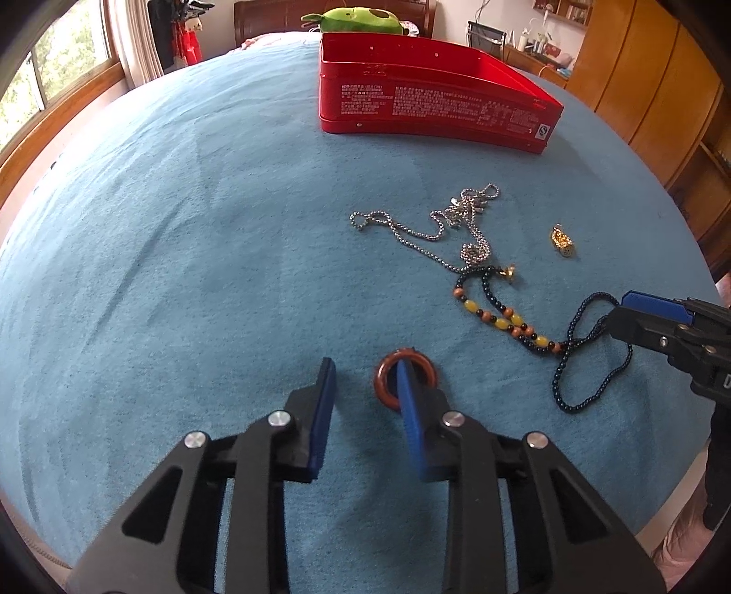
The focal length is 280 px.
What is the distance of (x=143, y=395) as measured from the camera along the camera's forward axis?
4.21 inches

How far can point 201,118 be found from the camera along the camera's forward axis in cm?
23.6

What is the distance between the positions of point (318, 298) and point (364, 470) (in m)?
0.086

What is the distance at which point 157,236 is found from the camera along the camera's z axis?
153mm

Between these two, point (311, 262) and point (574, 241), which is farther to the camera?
point (574, 241)

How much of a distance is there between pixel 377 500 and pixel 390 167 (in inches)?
8.25

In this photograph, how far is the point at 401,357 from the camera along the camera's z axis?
0.123 meters

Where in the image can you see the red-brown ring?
(381, 380)

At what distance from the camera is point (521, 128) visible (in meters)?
0.213

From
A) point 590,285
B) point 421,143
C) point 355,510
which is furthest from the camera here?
point 421,143

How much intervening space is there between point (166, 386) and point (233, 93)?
367 millimetres

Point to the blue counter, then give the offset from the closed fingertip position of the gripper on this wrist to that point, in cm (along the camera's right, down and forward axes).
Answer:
(183,238), offset (-12.1, -7.5, 2.3)

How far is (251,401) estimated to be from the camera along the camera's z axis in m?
0.114

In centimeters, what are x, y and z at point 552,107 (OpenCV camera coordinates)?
(18.7, -19.4, 18.5)

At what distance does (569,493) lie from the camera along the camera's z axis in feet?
0.149

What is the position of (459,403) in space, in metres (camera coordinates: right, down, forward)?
(0.044, 0.049, 0.121)

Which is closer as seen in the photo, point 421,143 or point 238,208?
point 238,208

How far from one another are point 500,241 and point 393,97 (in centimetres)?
14.6

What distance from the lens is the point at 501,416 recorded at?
118 millimetres
